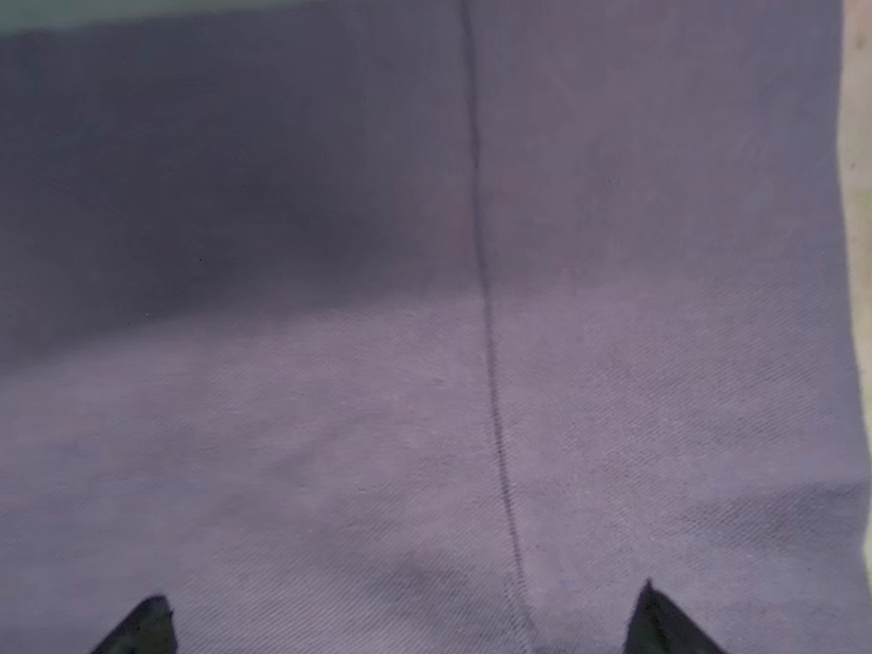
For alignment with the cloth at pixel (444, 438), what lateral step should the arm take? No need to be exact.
11 millimetres right
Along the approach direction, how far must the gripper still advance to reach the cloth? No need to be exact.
About 61 millimetres
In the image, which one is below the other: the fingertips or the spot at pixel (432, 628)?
The spot at pixel (432, 628)
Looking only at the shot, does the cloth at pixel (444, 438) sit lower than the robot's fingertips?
No
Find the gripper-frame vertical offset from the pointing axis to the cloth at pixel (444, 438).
23 millimetres down
